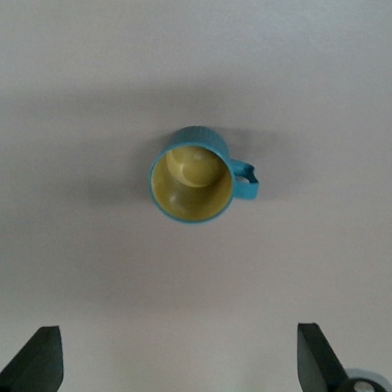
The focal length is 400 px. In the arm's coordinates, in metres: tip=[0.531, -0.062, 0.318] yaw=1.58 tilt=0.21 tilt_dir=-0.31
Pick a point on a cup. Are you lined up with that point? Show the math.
Cup: at (193, 174)
Spot straight below the gripper: (212, 150)
Gap right in the picture ~ -0.022 m
Gap up in the picture ~ -0.029 m
Picture right, in the arm's axes = (cos(yaw), sin(yaw)) = (cos(1.58), sin(1.58)) = (-0.009, 1.000)
Picture up, in the arm's axes = (-sin(yaw), cos(yaw)) = (-1.000, -0.009)
Move = gap right * picture right + gap up * picture up = -0.022 * (-0.009, 1.000) + (-0.029) * (-1.000, -0.009) = (0.029, -0.022) m
Target = tip + move = (0.531, -0.062) + (0.029, -0.022) = (0.560, -0.084) m
Length of the move = sqrt(0.029**2 + (-0.022)**2) = 0.036 m
Lined up (within 0.02 m)? 0.036 >= 0.02, so no
